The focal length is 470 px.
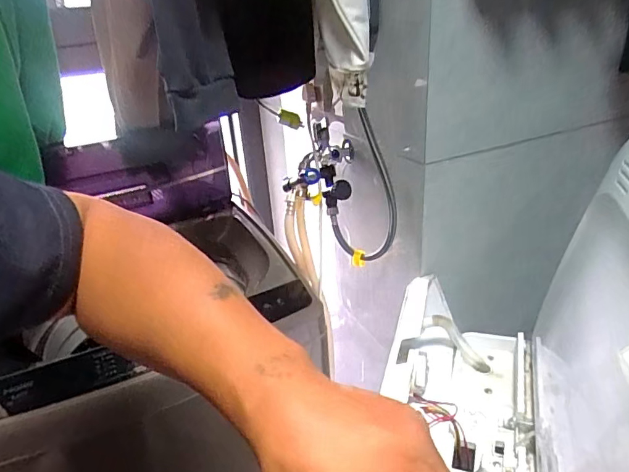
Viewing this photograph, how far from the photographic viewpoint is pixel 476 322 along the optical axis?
0.824 metres

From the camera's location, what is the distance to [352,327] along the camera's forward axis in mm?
1019

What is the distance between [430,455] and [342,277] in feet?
2.743

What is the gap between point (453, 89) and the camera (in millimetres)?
585

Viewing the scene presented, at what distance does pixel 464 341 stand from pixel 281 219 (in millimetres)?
961

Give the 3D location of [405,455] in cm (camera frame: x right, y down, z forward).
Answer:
(4.0, 9.7, 20.7)

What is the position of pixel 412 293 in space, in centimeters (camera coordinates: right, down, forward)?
(14.3, 8.4, 68.1)

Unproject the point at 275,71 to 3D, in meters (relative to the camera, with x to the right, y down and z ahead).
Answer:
(-0.041, -0.175, 0.498)

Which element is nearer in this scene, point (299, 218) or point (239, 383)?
point (239, 383)

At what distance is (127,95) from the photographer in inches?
31.71

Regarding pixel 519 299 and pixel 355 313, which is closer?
pixel 519 299

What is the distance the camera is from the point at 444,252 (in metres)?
0.793

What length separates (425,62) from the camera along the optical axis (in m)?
0.559

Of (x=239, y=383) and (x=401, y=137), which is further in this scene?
(x=401, y=137)

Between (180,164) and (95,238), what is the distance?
36.65 inches

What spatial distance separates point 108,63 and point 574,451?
0.871 meters

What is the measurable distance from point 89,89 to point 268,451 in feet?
2.701

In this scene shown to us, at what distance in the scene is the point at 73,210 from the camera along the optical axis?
1.036 feet

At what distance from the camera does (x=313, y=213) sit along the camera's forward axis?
834 mm

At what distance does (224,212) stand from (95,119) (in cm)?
31.1

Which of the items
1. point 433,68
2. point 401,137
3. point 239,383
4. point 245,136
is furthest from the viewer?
point 245,136

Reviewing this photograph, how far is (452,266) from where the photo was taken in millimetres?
818

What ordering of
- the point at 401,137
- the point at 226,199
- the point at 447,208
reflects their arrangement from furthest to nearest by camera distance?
the point at 226,199 > the point at 401,137 > the point at 447,208
